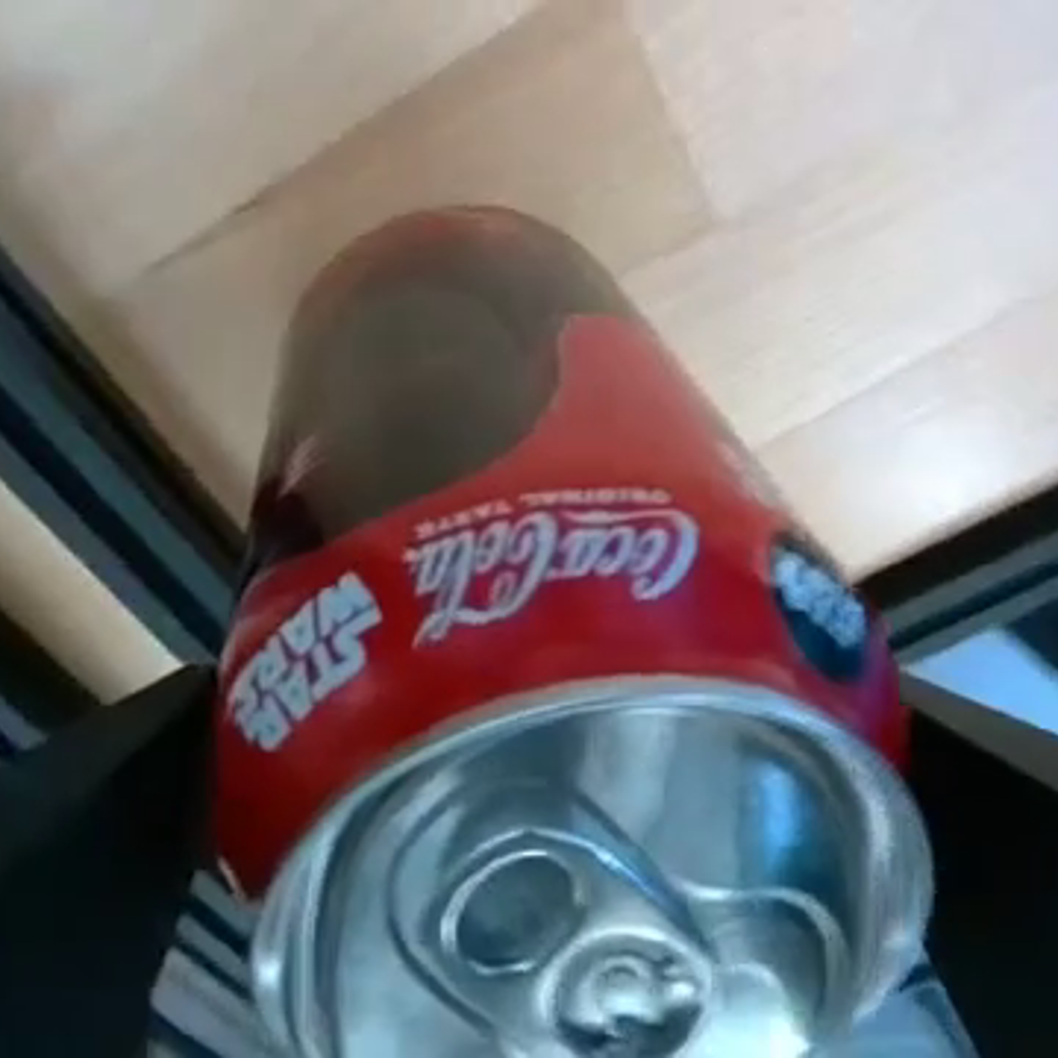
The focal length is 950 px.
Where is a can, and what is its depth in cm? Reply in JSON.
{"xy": [568, 824], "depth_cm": 7.1}
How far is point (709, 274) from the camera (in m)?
0.180
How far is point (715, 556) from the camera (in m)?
0.074
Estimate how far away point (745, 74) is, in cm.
16.0
